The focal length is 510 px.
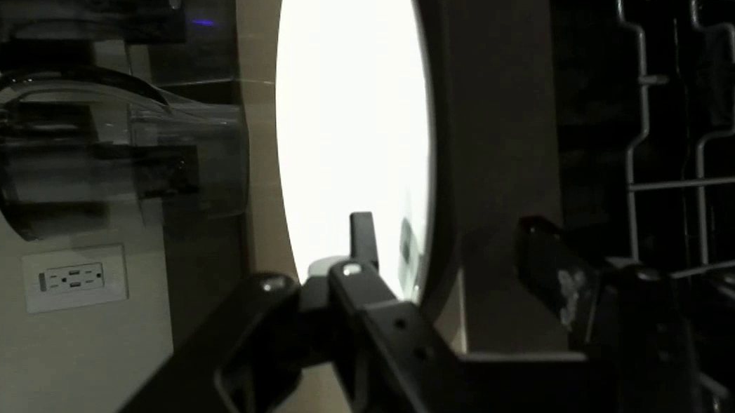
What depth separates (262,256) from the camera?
1.854 ft

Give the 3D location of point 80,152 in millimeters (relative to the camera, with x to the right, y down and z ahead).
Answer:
(-302, -57, 535)

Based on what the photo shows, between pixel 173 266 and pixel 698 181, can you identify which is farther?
pixel 173 266

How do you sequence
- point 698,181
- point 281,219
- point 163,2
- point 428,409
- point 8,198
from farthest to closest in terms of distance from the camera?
point 163,2, point 8,198, point 281,219, point 698,181, point 428,409

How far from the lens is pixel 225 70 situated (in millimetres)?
642

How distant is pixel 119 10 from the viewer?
566 millimetres

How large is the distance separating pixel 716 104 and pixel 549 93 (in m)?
0.194

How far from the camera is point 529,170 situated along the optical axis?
170 millimetres

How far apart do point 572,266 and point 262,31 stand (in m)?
0.397

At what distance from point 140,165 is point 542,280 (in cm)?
52.1

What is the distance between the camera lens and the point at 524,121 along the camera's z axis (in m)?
0.168

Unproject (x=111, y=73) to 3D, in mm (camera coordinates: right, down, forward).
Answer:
(-262, -137, 519)

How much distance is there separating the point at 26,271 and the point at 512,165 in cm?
71.6

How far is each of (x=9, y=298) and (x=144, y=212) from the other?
236 mm

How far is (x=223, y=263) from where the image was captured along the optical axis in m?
0.752

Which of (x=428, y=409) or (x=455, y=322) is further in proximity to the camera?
(x=455, y=322)

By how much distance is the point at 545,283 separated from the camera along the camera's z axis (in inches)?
5.86

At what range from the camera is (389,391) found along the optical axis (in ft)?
0.285

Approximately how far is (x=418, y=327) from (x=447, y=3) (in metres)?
0.105

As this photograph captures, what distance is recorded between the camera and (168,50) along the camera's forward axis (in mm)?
613

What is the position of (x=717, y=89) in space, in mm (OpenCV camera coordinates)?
(201, -67, 299)

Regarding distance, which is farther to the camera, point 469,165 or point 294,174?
point 294,174

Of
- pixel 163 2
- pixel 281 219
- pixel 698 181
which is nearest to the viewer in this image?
pixel 698 181
